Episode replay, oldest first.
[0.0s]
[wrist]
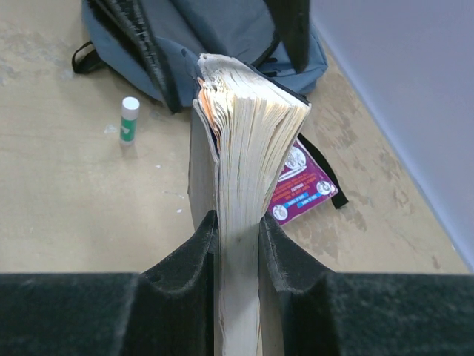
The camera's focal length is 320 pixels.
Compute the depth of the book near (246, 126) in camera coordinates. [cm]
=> The depth of the book near (246, 126) is 10.9 centimetres.
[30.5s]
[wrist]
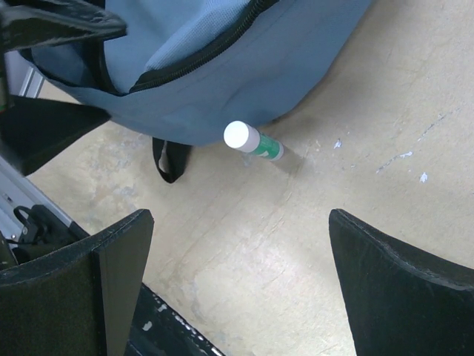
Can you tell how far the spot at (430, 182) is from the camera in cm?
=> The camera sees the spot at (430, 182) at a depth of 24.2 centimetres.
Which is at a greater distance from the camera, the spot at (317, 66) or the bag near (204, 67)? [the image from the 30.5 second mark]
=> Of the spot at (317, 66) and the bag near (204, 67), the more remote from the camera is the spot at (317, 66).
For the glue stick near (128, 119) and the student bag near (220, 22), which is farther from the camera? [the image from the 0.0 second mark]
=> Looking at the glue stick near (128, 119) and the student bag near (220, 22), the one further back is the student bag.
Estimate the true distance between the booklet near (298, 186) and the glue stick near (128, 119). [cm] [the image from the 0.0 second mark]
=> From the booklet near (298, 186) to the glue stick near (128, 119) it is 25.7 centimetres.
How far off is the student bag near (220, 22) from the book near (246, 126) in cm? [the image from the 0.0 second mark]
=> Measured point to point, the book near (246, 126) and the student bag near (220, 22) are 49.5 centimetres apart.
